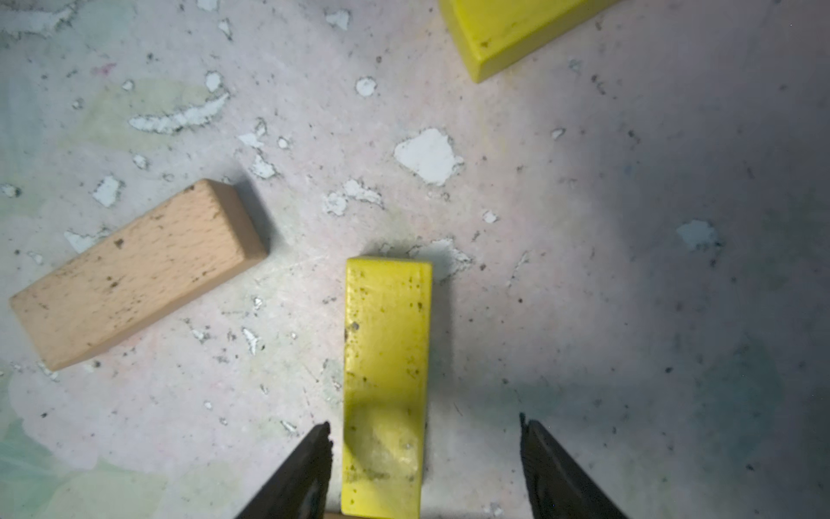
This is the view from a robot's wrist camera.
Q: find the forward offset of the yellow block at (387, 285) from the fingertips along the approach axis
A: 22 millimeters in the pointing direction.
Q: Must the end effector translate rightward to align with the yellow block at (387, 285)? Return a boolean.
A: False
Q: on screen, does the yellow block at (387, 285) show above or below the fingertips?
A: The yellow block at (387, 285) appears above the fingertips in the picture.
